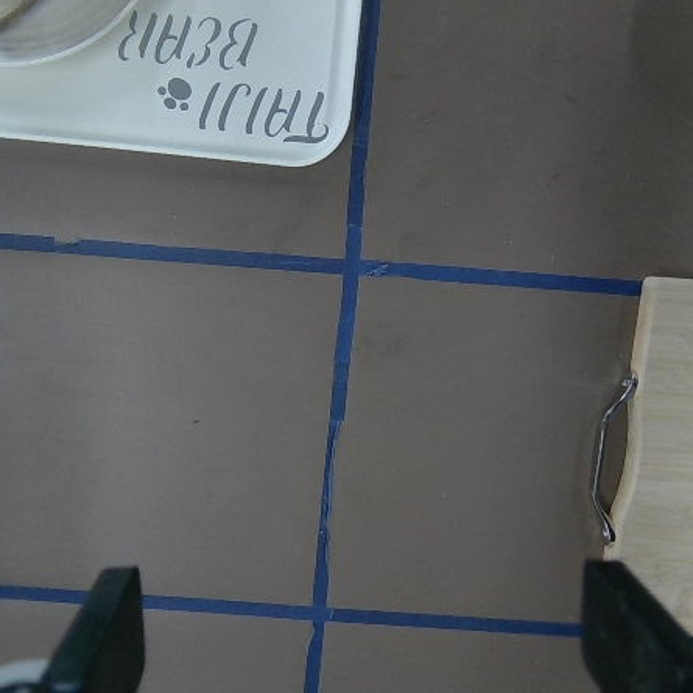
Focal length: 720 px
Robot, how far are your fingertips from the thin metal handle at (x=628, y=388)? 36.6 centimeters
